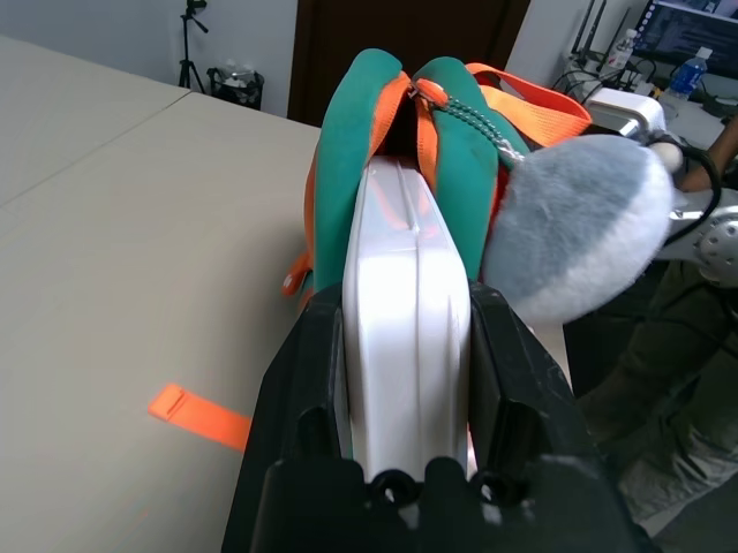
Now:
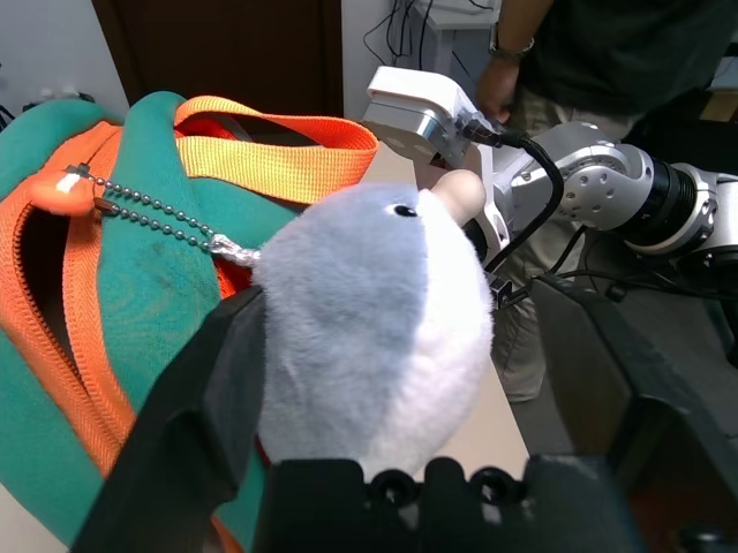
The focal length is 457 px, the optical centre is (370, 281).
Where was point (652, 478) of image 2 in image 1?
on the gripper
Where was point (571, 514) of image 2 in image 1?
on the gripper
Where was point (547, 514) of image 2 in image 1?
on the gripper
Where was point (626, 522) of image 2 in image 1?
on the gripper
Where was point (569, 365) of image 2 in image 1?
on the gripper
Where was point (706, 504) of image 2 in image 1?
on the gripper
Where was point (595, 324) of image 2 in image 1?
on the gripper
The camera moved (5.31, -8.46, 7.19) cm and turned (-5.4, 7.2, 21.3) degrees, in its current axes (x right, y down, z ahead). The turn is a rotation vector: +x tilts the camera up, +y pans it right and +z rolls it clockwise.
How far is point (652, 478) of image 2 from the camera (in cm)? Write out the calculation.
Match in image 1: it moves with the camera, so can't triangulate
Estimated depth ≈ 7.5 cm
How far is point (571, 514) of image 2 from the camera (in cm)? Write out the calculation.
Match in image 1: it moves with the camera, so can't triangulate
Estimated depth ≈ 6.0 cm
